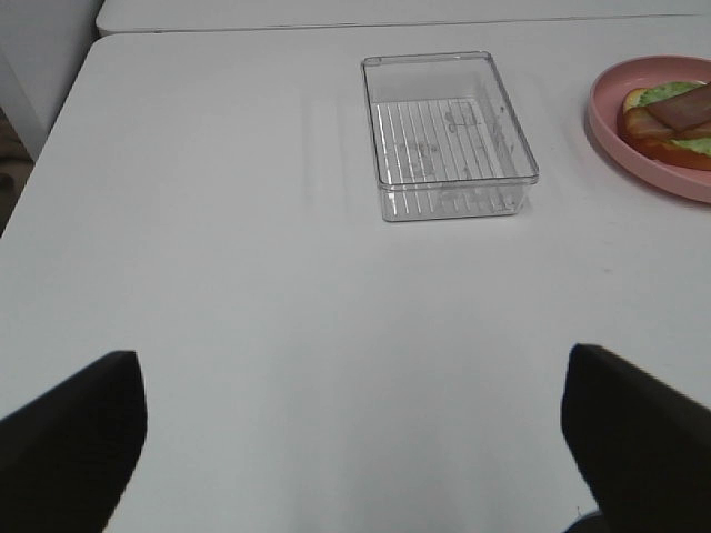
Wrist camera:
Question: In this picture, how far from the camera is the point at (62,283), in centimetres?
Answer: From the viewpoint of this photo, the point at (62,283) is 43.9 centimetres away.

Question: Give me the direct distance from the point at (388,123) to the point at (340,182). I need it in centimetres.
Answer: From the point at (388,123) to the point at (340,182) it is 10.0 centimetres.

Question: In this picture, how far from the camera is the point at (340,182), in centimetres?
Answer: The z-distance from the camera to the point at (340,182) is 51.5 centimetres.

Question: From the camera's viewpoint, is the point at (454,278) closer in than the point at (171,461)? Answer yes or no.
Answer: No

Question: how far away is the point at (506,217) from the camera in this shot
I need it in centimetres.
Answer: The point at (506,217) appears at a camera distance of 48.5 centimetres.

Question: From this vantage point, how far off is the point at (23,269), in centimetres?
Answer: The point at (23,269) lies at roughly 44.8 centimetres from the camera.

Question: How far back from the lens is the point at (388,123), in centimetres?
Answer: From the lens, the point at (388,123) is about 57.0 centimetres away.

